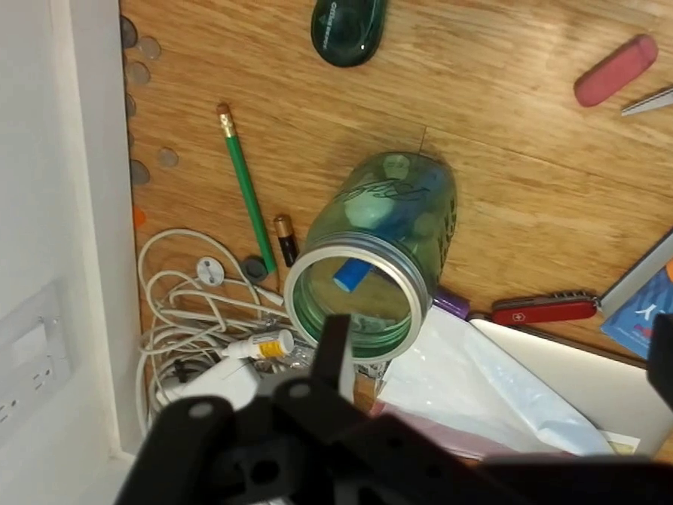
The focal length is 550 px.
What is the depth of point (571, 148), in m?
0.419
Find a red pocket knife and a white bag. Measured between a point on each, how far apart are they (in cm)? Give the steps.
Red pocket knife: pixel (547, 309), depth ≈ 47.5 cm
White bag: pixel (483, 377), depth ≈ 51.4 cm
Offset across the image ≈ 8.2 cm
Depth offset = 51.4 - 47.5 = 3.9 cm
Distance = sqrt(offset across the image^2 + depth offset^2) = sqrt(8.2^2 + 3.9^2) = 9.1 cm
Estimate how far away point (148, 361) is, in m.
0.625
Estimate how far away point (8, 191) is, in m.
0.414
